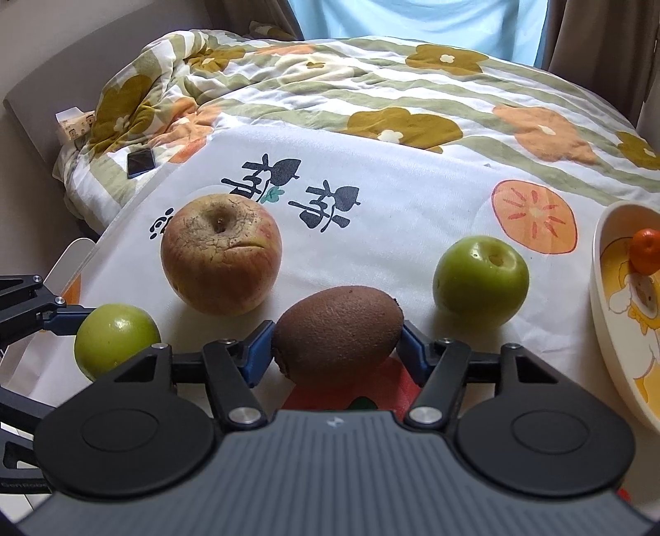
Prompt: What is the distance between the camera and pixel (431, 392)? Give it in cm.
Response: About 6.6 centimetres

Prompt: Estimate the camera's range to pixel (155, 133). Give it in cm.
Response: About 75.7 centimetres

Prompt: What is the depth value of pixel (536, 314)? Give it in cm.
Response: About 16.3 centimetres

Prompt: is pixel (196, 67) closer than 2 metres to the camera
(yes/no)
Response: Yes

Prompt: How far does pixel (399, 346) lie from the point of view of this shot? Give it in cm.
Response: About 12.9 centimetres

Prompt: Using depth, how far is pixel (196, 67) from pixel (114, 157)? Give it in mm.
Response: About 460 millimetres

